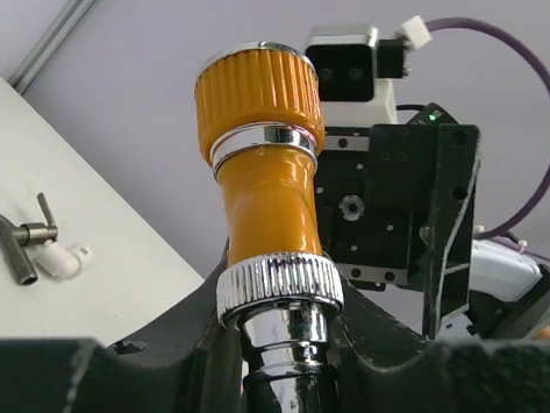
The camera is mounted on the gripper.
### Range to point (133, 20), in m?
0.851 m.

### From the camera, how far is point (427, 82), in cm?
78.9 cm.

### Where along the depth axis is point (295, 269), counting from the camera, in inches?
3.7 in.

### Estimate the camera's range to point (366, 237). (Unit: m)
0.276 m.

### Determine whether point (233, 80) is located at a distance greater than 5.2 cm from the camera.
Yes.

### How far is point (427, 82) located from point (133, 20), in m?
0.550 m.

